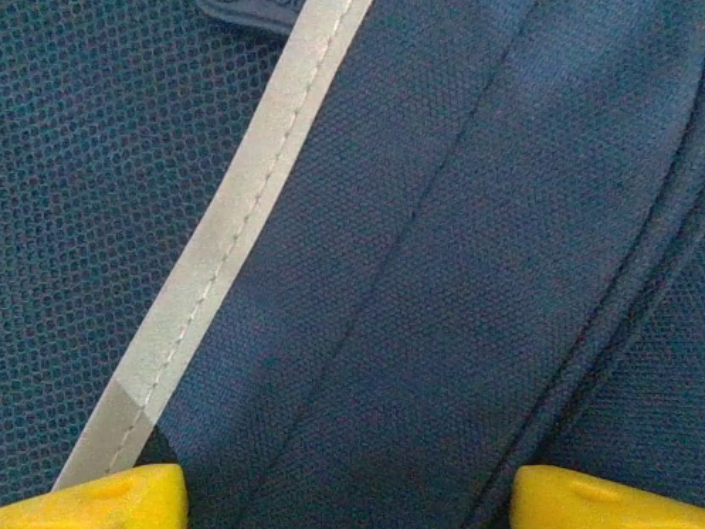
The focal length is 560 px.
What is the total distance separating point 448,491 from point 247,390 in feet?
0.131

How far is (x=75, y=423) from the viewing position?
100 mm

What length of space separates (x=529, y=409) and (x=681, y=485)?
0.029 metres

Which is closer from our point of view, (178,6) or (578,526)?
(578,526)

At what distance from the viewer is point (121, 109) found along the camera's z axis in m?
0.101

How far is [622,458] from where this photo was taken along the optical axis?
0.097 metres

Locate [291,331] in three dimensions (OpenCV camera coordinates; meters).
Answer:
(-0.011, 0.012, 0.097)

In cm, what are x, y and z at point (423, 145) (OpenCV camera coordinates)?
(1.2, -2.0, 9.5)

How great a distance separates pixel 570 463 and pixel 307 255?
0.196ft

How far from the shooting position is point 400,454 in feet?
0.320

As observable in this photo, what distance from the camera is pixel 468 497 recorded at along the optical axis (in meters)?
0.097

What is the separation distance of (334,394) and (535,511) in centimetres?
3.7

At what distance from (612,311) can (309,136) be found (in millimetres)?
59

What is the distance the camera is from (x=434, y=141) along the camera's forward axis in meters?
0.095

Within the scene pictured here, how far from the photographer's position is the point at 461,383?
96 millimetres

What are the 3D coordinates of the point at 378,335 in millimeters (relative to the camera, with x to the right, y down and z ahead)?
(4, 12, 96)

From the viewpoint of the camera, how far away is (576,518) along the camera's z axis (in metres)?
0.071

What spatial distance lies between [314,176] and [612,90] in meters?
0.052

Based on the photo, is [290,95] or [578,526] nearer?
[578,526]

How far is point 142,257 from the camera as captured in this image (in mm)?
101
